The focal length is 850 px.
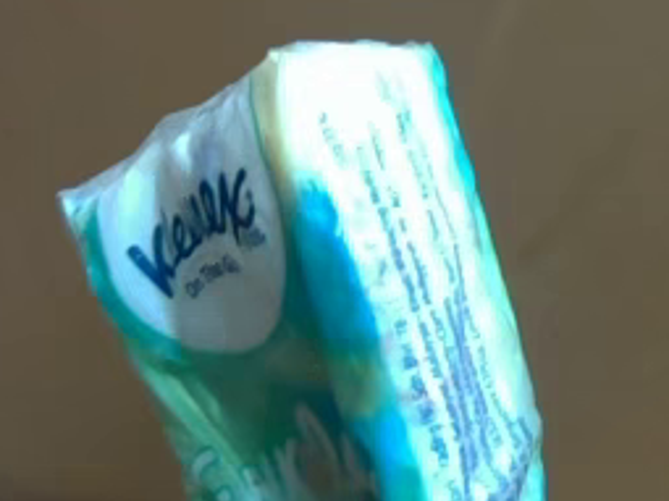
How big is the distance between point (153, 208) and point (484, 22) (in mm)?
161

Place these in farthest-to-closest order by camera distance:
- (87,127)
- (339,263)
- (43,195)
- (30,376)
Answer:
(30,376) → (43,195) → (87,127) → (339,263)

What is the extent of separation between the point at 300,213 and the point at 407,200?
1.3cm

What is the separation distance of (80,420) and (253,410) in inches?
11.60

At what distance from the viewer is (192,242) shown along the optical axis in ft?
0.295

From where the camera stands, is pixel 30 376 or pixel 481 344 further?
pixel 30 376

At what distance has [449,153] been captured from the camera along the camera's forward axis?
9.7 cm

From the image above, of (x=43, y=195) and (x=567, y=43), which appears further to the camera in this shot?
(x=43, y=195)

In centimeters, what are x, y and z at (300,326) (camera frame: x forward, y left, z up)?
(8.5, 0.3, -0.8)

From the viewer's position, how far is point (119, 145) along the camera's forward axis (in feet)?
0.948

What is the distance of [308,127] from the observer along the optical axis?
0.080 meters

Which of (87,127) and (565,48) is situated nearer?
(565,48)

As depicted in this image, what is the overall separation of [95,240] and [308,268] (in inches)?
1.14

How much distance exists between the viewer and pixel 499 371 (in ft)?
0.311

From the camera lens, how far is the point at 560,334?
27.7 centimetres

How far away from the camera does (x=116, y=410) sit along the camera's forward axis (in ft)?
1.178

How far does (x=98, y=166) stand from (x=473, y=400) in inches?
9.12

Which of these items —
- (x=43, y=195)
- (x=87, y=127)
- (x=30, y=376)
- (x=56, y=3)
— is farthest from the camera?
(x=30, y=376)

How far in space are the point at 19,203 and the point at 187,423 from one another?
0.236m

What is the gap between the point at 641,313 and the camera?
26.4 cm

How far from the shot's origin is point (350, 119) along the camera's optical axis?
8.3 centimetres

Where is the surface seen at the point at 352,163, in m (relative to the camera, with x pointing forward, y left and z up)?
(0.082, -0.002, 0.008)

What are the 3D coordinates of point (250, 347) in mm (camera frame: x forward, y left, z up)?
(90, 8, -10)
